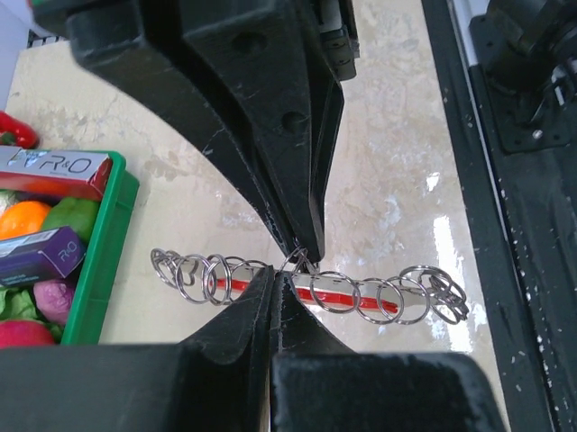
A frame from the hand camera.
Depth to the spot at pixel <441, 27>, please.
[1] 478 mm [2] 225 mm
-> 1
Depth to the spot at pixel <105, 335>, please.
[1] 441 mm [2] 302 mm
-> 1
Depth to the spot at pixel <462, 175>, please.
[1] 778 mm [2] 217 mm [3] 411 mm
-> 3
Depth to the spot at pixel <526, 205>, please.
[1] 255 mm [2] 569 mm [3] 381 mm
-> 3
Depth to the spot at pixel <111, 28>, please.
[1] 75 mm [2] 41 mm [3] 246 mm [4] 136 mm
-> 1
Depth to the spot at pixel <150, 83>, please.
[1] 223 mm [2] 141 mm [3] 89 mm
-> 3
